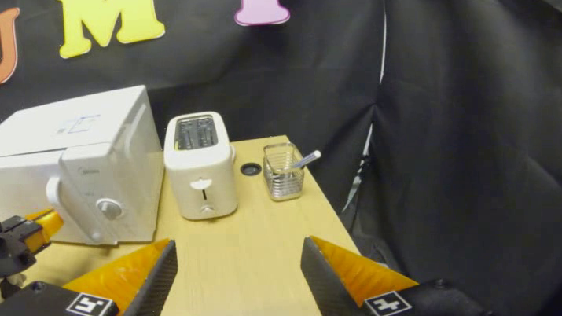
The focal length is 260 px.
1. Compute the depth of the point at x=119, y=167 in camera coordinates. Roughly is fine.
Roughly 32 cm from the viewpoint.
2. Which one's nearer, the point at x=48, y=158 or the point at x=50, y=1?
It looks like the point at x=48, y=158 is nearer.
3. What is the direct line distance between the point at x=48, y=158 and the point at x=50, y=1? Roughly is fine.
Roughly 68 cm in a straight line.
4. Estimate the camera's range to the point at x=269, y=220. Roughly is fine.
I'd say 51 cm.
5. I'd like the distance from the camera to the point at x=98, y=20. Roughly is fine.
Its depth is about 51 cm.
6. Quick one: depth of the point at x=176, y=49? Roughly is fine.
65 cm.
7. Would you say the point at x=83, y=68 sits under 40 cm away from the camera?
No.
